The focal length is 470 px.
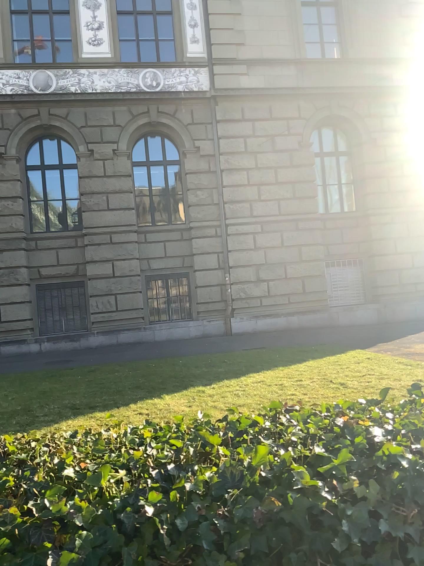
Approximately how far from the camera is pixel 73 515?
125cm

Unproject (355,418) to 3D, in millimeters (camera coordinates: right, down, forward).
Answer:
(509, 496, 1654)

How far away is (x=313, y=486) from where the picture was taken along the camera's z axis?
133cm

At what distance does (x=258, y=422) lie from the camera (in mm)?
1789

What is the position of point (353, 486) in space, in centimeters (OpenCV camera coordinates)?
(40, 59, 132)

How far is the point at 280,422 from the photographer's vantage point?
1769mm

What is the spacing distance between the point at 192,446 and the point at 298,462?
0.36 metres

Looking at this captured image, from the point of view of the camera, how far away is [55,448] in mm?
1641

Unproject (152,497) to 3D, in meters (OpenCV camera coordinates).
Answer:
(-0.16, 0.59, 1.26)

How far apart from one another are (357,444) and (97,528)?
2.80 feet

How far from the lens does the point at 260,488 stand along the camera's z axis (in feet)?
4.28

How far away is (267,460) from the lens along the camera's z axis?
1.43 metres

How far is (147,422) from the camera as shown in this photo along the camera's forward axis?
183 centimetres

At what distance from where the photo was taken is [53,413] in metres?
4.75
